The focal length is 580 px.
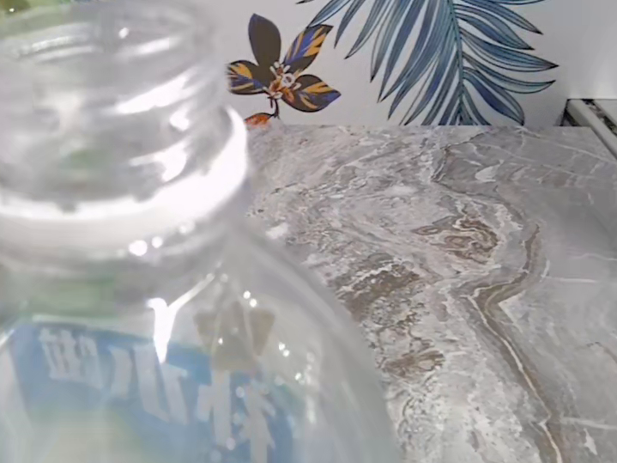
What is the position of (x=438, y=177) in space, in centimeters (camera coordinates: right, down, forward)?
(9.4, -4.1, 49.6)

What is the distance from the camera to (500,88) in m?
0.636

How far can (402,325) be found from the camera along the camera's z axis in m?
0.341

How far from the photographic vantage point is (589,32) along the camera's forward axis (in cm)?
60.8

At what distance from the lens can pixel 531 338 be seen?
0.339 metres

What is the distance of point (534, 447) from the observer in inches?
10.99

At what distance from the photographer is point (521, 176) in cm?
49.9

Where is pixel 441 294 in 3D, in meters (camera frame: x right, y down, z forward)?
(0.071, 0.033, 0.368)

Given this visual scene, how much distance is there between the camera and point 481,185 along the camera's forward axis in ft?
1.597

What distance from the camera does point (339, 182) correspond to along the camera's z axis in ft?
1.588

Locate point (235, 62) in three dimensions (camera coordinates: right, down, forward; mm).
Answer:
(-85, -177, 638)

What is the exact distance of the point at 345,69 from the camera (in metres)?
0.635
